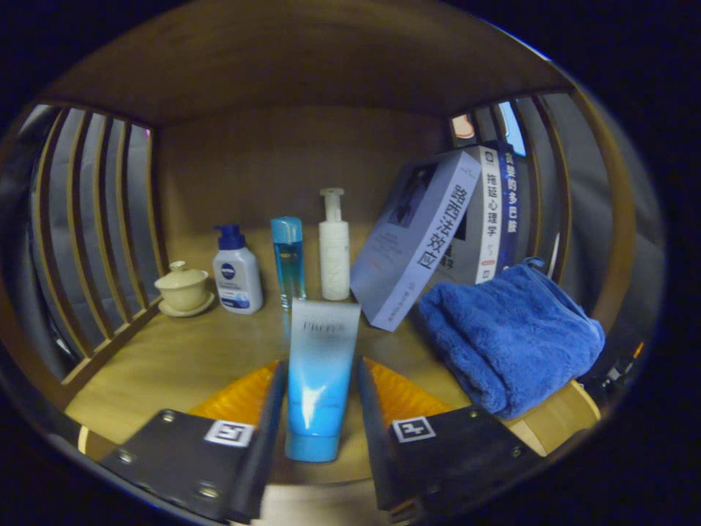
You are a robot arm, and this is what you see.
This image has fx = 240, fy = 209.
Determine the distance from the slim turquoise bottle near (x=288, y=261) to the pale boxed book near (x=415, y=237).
5.8 in
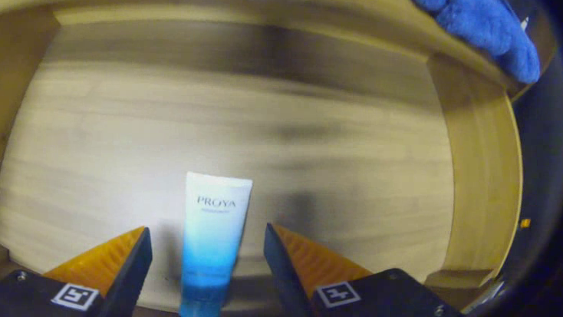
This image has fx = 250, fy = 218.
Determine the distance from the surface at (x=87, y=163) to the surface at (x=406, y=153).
12.5 in
